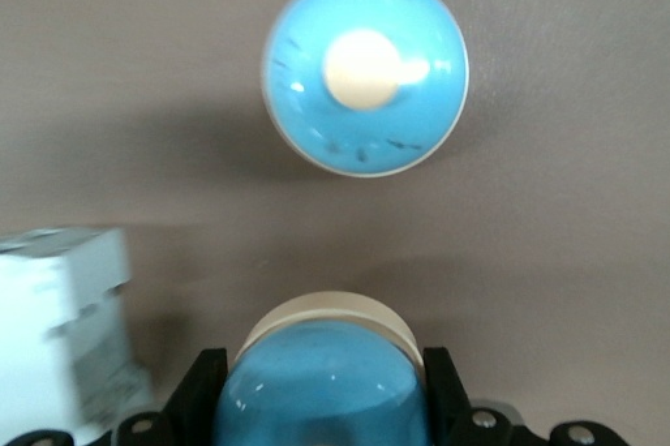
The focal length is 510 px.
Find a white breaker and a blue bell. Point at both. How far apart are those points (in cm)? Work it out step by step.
White breaker: at (35, 327), depth ~ 15.3 cm
Blue bell: at (323, 416), depth ~ 11.9 cm
Offset across the image ~ 9.1 cm
Depth offset = 15.3 - 11.9 = 3.4 cm
Straight-line distance = sqrt(offset across the image**2 + depth offset**2) = sqrt(9.1**2 + 3.4**2) = 9.7 cm
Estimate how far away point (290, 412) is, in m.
0.120
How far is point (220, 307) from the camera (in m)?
0.185
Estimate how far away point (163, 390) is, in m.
0.192
